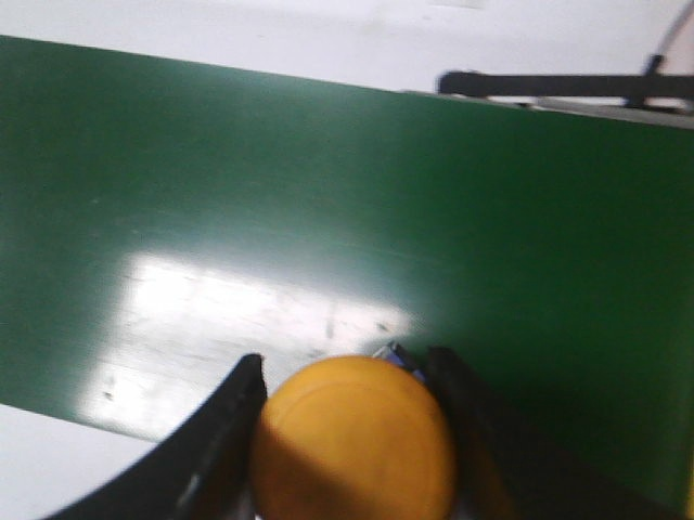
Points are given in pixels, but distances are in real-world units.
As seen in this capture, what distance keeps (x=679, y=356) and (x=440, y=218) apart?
0.09 m

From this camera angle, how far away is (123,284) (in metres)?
0.21

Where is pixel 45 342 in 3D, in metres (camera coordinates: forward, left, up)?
(0.208, 0.115, -0.037)

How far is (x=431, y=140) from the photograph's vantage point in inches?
8.04

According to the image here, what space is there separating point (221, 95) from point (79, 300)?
3.88 inches

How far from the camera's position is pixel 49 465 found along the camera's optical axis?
10.71 inches

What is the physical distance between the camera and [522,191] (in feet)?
0.65

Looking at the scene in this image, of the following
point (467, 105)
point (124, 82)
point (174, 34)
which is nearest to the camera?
point (467, 105)

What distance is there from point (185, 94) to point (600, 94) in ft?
0.54

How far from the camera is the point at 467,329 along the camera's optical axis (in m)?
0.19

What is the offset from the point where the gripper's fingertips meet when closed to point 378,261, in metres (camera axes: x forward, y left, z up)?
(0.082, -0.010, 0.027)

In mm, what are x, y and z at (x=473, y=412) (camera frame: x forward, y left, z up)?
(86, -21, -26)

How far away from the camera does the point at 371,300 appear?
0.643 ft

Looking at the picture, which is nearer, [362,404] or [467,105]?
[362,404]

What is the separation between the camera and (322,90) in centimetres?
21.4

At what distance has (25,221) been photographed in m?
0.22

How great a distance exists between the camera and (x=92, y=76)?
228mm

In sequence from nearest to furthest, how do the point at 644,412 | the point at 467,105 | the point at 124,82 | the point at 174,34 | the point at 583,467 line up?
the point at 583,467 < the point at 644,412 < the point at 467,105 < the point at 124,82 < the point at 174,34

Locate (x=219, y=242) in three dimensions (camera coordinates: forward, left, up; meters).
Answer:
(0.207, 0.048, 0.002)

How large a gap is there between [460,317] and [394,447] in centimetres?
11.0

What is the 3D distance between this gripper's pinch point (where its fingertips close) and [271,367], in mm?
85

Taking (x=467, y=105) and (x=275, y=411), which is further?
(x=467, y=105)

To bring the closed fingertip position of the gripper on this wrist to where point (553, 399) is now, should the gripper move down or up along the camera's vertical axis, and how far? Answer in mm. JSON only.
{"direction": "down", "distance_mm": 19}

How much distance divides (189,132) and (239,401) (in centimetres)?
15.3

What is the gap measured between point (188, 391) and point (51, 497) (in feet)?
0.44

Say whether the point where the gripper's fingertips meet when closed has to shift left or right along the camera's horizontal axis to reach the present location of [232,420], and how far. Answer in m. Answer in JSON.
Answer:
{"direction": "left", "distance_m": 0.021}
